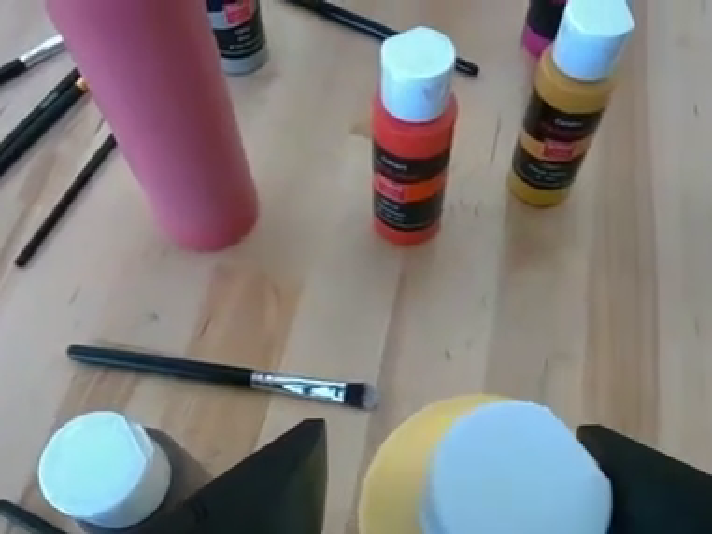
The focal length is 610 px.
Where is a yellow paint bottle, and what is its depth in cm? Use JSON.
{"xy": [484, 529], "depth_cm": 8.7}
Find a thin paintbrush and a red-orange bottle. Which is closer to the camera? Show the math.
Thin paintbrush: at (215, 376), depth ~ 26.2 cm
Red-orange bottle: at (412, 135), depth ~ 23.0 cm
Comparison: 23.0 < 26.2
Answer: red-orange bottle
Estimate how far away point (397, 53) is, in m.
0.216
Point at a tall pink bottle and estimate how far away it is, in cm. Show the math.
Location: (159, 112)
Opposite edges: (114, 136), (223, 78)
Size in pixels = sqrt((223 - 114)**2 + (136 - 78)**2) = 123 px
Physical size ~ 4.6 cm
Depth = focal length * physical size / size in pixels = 610 * 4.6 / 123 = 22.8 cm
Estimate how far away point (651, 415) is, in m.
0.268
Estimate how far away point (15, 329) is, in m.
0.272
